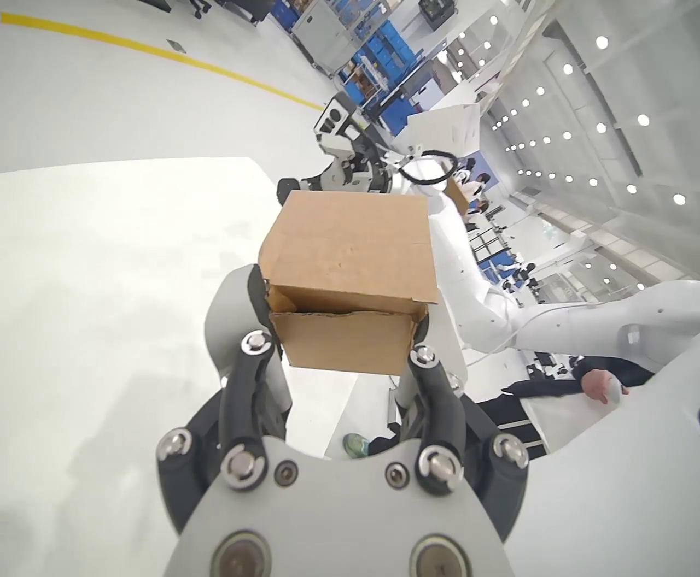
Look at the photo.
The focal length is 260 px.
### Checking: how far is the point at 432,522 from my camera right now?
It's 5cm away.

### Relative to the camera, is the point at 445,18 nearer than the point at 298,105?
No.

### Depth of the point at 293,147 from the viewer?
It's roughly 262cm from the lens.

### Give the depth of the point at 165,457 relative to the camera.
Estimated at 7cm.

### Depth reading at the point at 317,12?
The depth is 450cm.

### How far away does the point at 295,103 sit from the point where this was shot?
Estimated at 326cm.

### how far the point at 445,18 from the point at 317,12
The distance is about 278cm.

